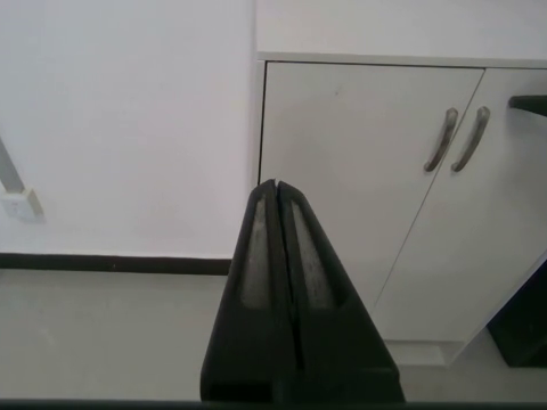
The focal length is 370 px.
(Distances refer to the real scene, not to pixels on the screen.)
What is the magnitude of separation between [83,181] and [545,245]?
85.5cm

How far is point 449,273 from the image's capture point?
0.643 metres

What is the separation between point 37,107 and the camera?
67.1 centimetres

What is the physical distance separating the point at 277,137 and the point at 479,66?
0.715ft

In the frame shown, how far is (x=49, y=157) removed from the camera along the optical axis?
0.744 m

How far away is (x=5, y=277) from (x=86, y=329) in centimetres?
29.3

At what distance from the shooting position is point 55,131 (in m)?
0.705

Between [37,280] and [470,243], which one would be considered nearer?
[470,243]

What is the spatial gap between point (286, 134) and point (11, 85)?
0.549 m

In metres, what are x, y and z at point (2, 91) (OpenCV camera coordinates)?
(-0.495, -0.208, 0.648)

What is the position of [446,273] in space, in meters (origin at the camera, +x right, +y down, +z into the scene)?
(0.285, 0.115, 0.642)

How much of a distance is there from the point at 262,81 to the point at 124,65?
1.219 ft

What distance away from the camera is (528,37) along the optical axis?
0.446 metres

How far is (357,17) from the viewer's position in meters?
0.438

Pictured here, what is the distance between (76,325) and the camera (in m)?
0.878

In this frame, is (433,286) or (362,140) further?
(433,286)

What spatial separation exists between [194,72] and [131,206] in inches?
14.25

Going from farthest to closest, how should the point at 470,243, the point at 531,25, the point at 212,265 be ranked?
the point at 212,265 > the point at 470,243 > the point at 531,25

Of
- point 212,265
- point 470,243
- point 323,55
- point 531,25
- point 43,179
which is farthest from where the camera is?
point 212,265

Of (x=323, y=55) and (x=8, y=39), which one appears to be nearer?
(x=323, y=55)

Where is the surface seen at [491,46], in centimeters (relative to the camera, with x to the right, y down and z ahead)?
(23.1, -16.9, 41.7)

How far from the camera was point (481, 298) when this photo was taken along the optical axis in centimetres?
69.4

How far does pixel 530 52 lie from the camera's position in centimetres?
41.1
